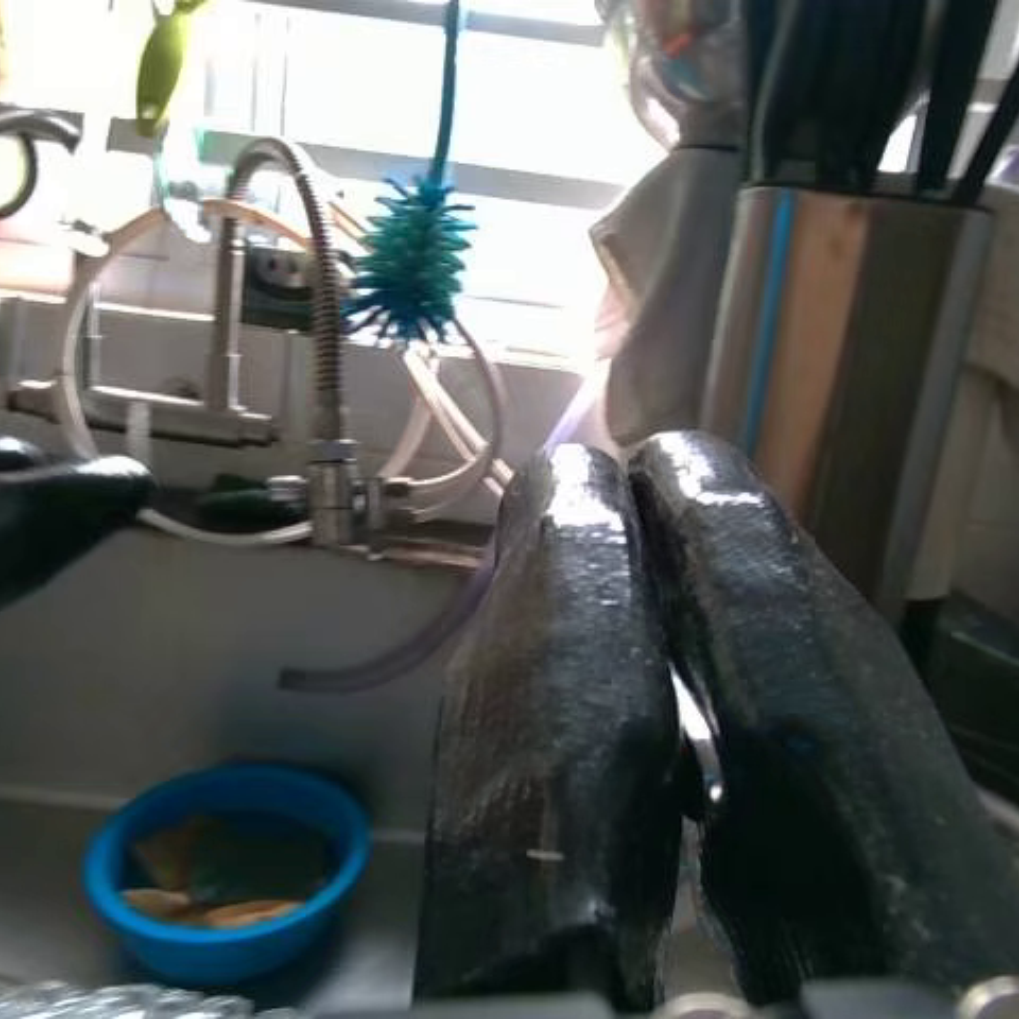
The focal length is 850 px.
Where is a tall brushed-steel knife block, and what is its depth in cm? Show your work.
Pixel: (848, 302)
Edge pixels: (709, 373), (947, 417)
Size in pixels = sqrt((947 - 709)^2 + (417 - 373)^2) = 242 px
Real size ≈ 10.1 cm
Distance from the camera = focal length * real size / size in pixels = 850 * 10.1 / 242 = 35.5 cm
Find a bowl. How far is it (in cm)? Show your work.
Pixel: (192, 956)
Edge pixels: (114, 928), (357, 806)
Size in pixels = sqrt((357 - 114)^2 + (928 - 806)^2) = 272 px
Real size ≈ 15.5 cm
Distance from the camera = focal length * real size / size in pixels = 850 * 15.5 / 272 = 48.4 cm
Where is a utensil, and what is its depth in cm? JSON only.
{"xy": [960, 73], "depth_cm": 37.4}
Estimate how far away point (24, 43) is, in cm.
58.2
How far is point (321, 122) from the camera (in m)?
0.595
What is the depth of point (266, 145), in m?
0.494
